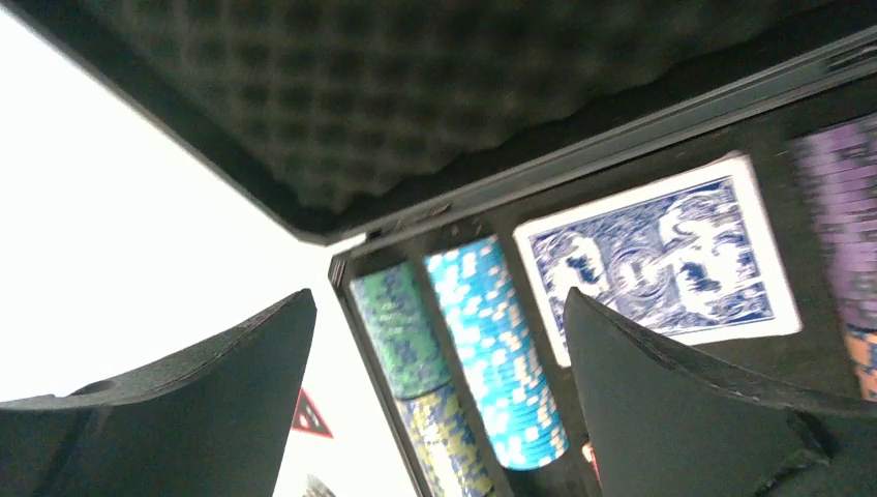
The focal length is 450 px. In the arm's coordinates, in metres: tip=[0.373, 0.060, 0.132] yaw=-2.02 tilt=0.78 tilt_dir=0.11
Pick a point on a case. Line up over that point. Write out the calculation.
Case: at (415, 124)
Where the gripper would land: (504, 253)
Gap right in the image ≈ -0.042 m
Gap up in the image ≈ 0.057 m
Image right, in the arm's axes = (cos(yaw), sin(yaw)) = (cos(-2.02), sin(-2.02)) = (-0.434, -0.901)
Image up, in the arm's axes = (-sin(yaw), cos(yaw)) = (0.901, -0.434)
Move = gap right × image right + gap up × image up = -0.042 × (-0.434, -0.901) + 0.057 × (0.901, -0.434) = (0.070, 0.013) m
New position = tip + move = (0.373, 0.060) + (0.070, 0.013) = (0.443, 0.073) m
Distance to move = √(0.070² + 0.013²) = 0.071 m
Lined up before the move (within 0.02 m)? 0.071 ≥ 0.02, so no
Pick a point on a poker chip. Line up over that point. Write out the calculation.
Poker chip: at (470, 279)
Where the gripper would land: (504, 253)
Gap right in the image ≈ -0.013 m
Gap up in the image ≈ -0.011 m
Image right, in the arm's axes = (cos(yaw), sin(yaw)) = (cos(-2.02), sin(-2.02)) = (-0.434, -0.901)
Image up, in the arm's axes = (-sin(yaw), cos(yaw)) = (0.901, -0.434)
Move = gap right × image right + gap up × image up = -0.013 × (-0.434, -0.901) + (-0.011) × (0.901, -0.434) = (-0.004, 0.016) m
New position = tip + move = (0.373, 0.060) + (-0.004, 0.016) = (0.369, 0.076) m
Distance to move = √((-0.004)² + 0.016²) = 0.016 m
Lined up before the move (within 0.02 m)? 0.016 < 0.02, so yes
